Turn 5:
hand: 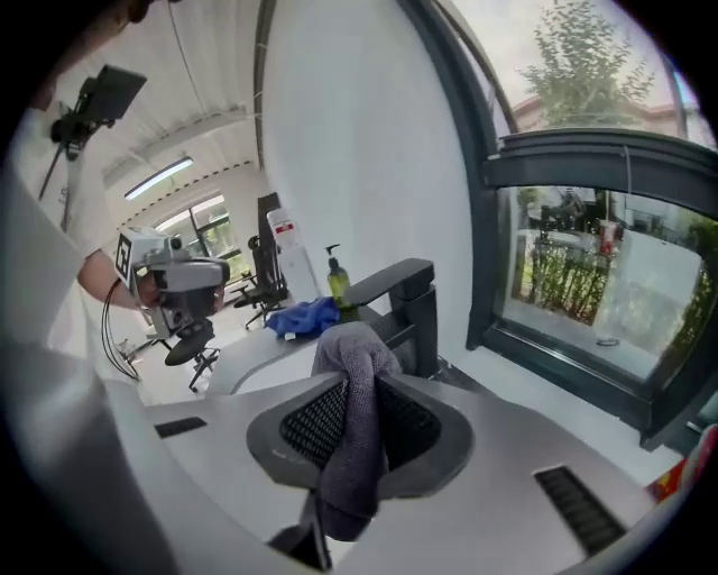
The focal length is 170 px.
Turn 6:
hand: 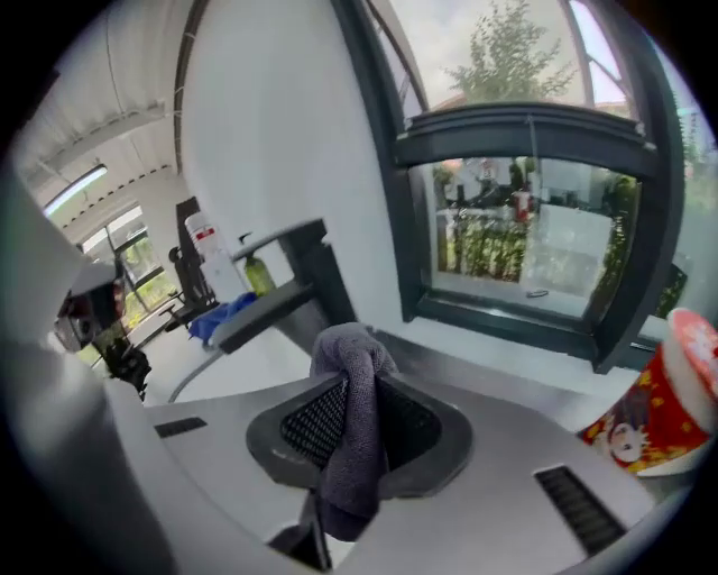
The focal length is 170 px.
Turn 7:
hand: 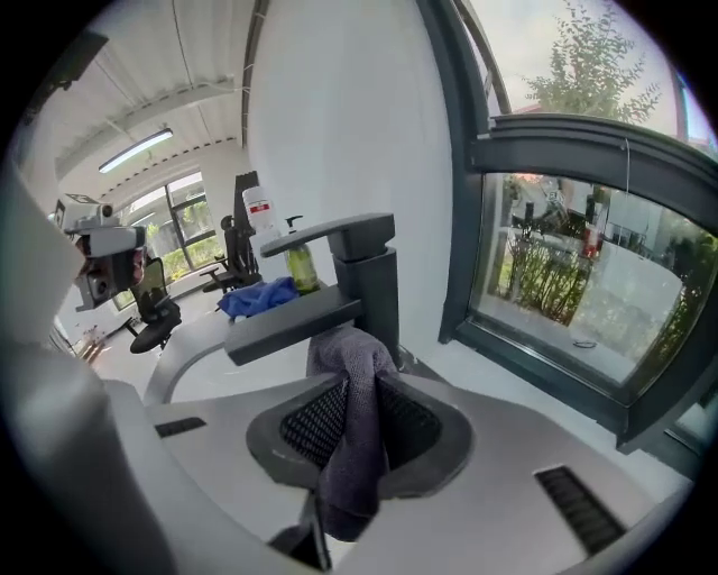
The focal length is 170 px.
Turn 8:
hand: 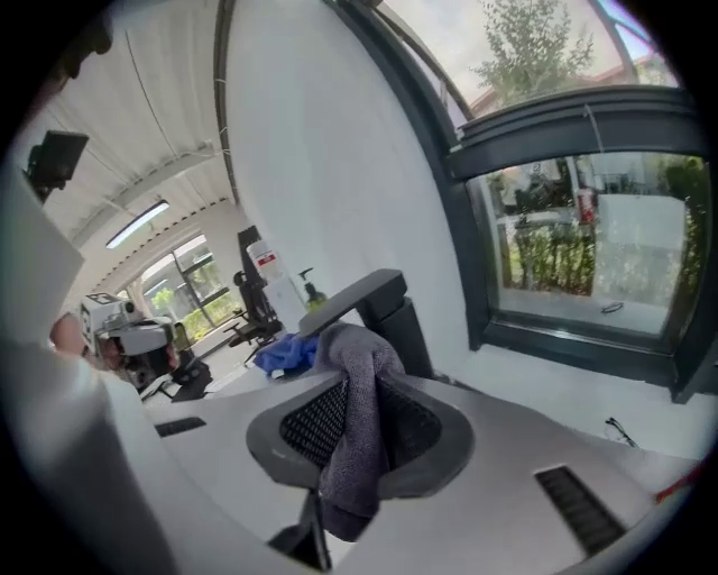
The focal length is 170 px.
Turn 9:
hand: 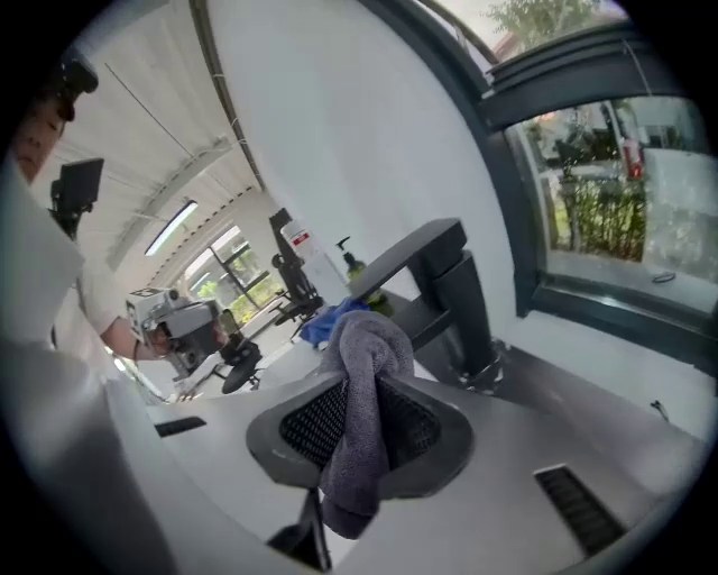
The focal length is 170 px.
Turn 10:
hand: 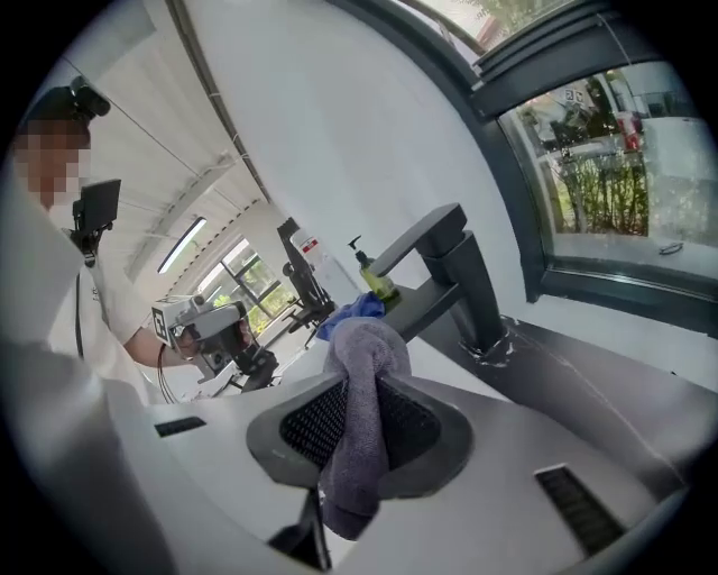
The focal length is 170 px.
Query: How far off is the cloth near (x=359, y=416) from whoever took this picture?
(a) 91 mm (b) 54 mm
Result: (a)
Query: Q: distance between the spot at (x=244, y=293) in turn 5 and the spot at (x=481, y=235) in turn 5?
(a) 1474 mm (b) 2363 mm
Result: (b)
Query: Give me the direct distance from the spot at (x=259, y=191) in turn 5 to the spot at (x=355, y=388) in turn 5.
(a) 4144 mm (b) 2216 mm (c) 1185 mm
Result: (a)
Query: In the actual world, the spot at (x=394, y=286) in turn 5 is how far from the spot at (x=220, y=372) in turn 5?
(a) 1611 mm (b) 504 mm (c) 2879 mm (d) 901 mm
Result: (b)
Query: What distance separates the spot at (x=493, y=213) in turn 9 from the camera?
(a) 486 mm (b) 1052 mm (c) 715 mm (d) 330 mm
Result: (d)
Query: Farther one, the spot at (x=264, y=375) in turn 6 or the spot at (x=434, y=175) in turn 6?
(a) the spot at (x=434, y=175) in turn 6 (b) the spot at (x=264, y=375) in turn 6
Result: (a)
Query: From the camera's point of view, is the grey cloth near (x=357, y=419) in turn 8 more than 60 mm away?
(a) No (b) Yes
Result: (b)
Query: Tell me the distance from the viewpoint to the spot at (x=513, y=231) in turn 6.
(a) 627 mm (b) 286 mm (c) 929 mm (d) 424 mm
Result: (d)
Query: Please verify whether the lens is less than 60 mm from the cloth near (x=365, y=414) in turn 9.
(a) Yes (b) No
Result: (b)
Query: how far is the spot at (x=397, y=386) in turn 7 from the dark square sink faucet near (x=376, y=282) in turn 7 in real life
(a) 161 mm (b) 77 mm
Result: (b)
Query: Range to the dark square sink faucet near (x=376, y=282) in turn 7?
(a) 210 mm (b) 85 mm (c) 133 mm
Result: (c)
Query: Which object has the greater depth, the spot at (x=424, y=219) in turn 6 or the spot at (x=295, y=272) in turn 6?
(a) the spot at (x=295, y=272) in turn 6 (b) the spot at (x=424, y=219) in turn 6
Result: (b)
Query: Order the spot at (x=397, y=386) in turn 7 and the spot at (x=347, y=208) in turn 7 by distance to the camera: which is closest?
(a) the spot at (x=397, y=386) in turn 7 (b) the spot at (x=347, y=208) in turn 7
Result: (a)
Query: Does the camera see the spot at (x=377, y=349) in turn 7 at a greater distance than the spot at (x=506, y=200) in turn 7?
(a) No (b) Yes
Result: (a)
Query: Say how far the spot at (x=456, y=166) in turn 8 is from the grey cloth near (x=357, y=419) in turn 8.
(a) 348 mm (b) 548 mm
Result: (b)
